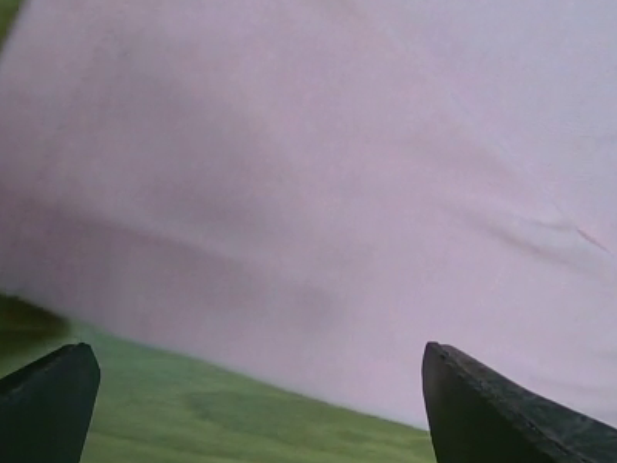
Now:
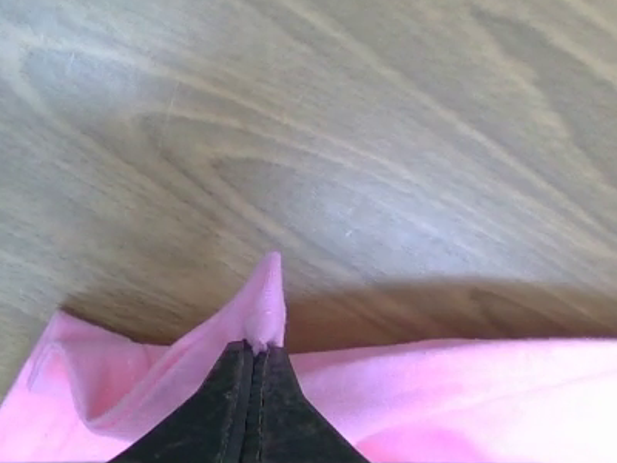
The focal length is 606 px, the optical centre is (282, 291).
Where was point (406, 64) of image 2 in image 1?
out of view
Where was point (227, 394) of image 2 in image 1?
on the gripper
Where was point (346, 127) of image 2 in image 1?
out of view
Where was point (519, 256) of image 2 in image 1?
out of view
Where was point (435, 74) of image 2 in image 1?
out of view
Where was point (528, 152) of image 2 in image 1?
out of view
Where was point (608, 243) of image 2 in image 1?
out of view
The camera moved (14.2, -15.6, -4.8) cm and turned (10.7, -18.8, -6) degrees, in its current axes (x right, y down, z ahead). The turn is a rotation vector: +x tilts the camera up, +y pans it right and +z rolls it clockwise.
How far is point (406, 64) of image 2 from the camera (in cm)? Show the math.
In image 1: out of view, so can't triangulate
Depth ≈ 17.7 cm
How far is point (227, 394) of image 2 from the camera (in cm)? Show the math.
In image 1: it moves with the camera, so can't triangulate
Depth ≈ 10.7 cm
